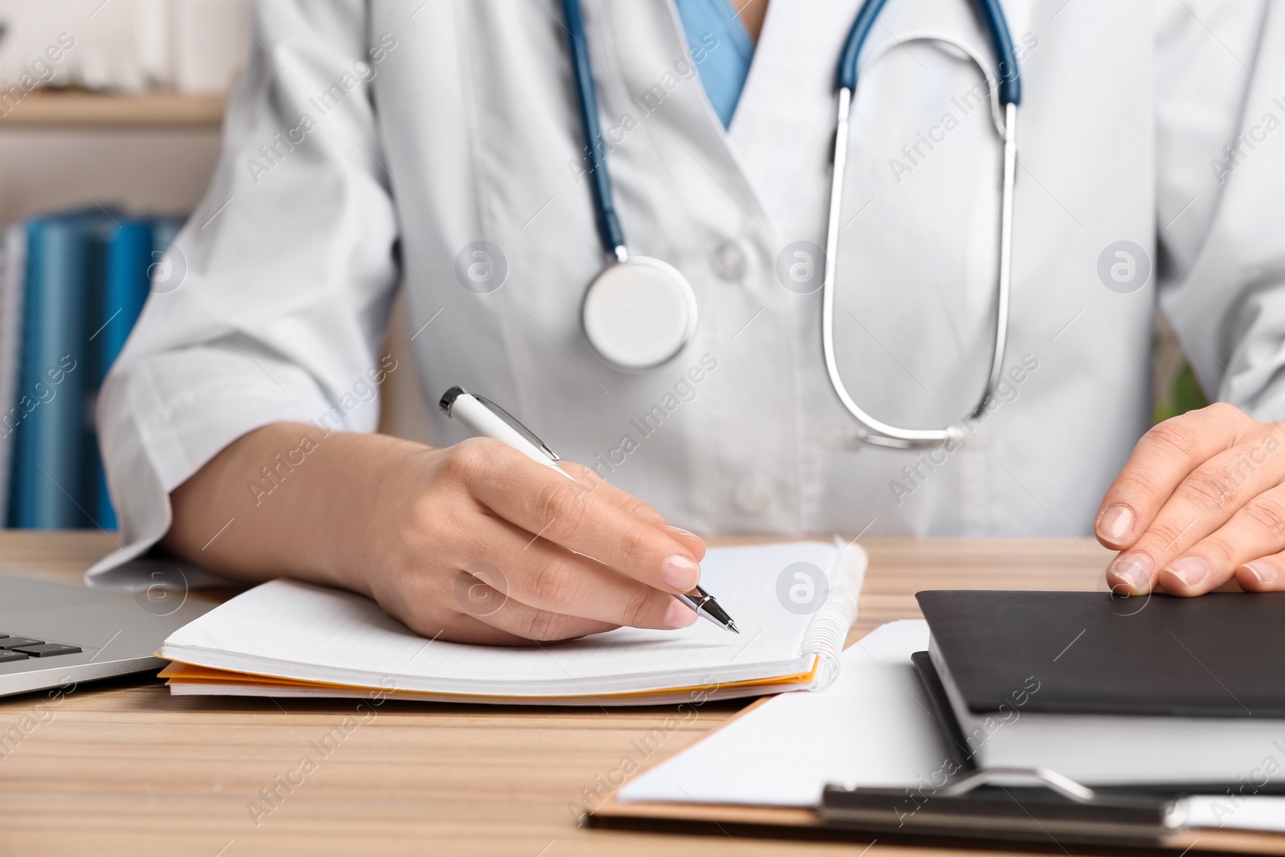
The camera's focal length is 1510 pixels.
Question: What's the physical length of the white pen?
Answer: 15.2 cm

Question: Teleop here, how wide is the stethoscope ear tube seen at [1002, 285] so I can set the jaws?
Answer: 9.3 cm

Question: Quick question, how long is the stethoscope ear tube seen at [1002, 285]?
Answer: 23.3 cm

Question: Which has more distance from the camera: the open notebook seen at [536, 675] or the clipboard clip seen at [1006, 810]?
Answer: the open notebook

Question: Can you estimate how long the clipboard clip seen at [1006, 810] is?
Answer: 10.0 cm

